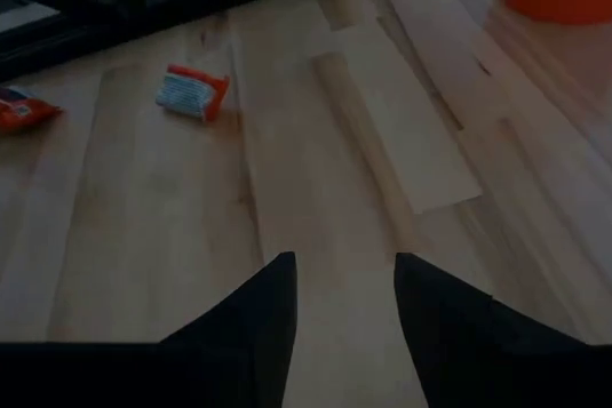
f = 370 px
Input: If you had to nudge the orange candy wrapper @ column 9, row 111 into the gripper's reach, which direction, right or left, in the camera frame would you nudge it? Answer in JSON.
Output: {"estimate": "right"}
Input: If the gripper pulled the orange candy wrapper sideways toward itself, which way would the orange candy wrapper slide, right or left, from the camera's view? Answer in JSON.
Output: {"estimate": "right"}
